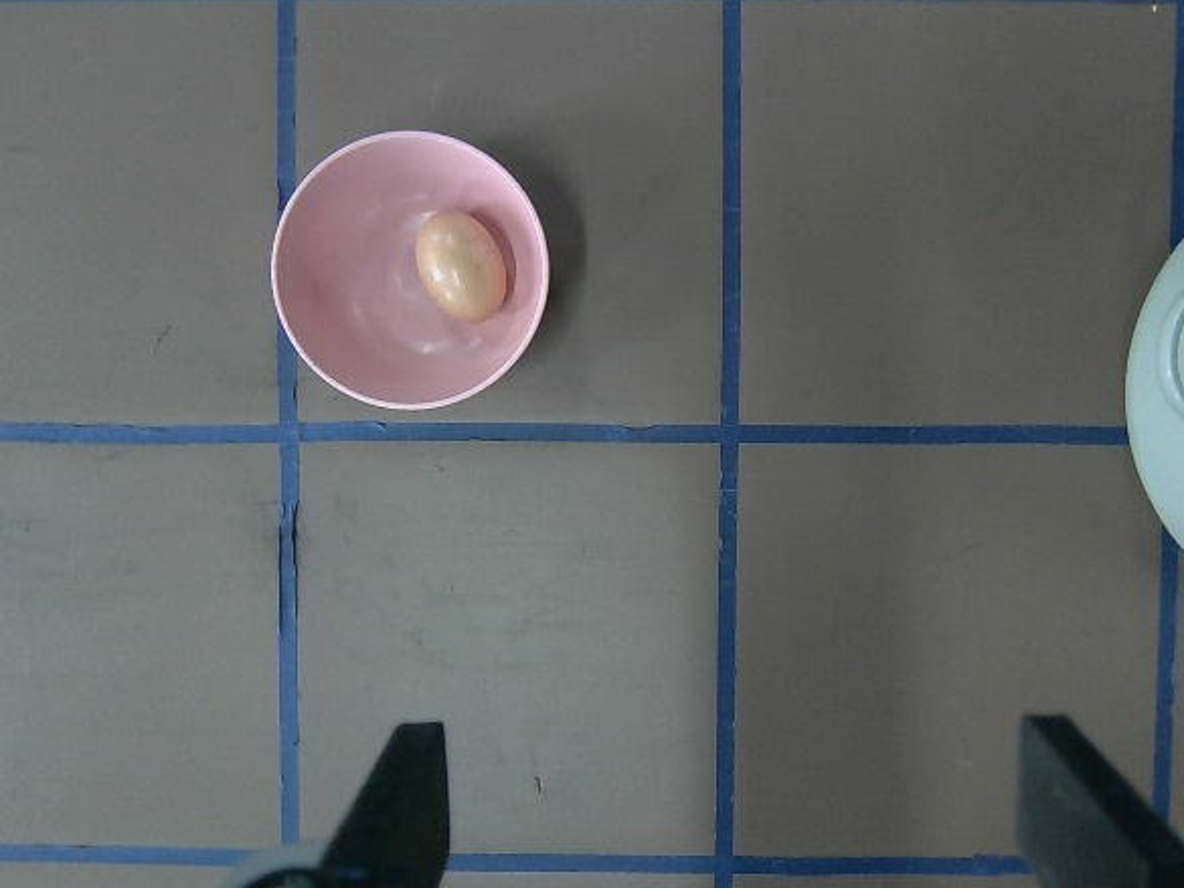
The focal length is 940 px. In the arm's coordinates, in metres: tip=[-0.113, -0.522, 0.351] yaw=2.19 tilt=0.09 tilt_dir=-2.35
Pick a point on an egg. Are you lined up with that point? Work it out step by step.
Egg: pixel (456, 251)
Where the gripper would land: (687, 499)
Offset right in the image ~ -0.114 m
Offset up in the image ~ 0.131 m
Image right, in the arm's axes = (cos(yaw), sin(yaw)) = (cos(2.19), sin(2.19)) = (-0.580, 0.814)
Image up, in the arm's axes = (-sin(yaw), cos(yaw)) = (-0.814, -0.580)
Move = offset right * image right + offset up * image up = -0.114 * (-0.580, 0.814) + 0.131 * (-0.814, -0.580) = (-0.041, -0.169) m
Goal = tip + move = (-0.113, -0.522) + (-0.041, -0.169) = (-0.154, -0.691) m
Distance to move = sqrt((-0.041)**2 + (-0.169)**2) = 0.174 m
Lined up (within 0.02 m)? 0.174 >= 0.02, so no
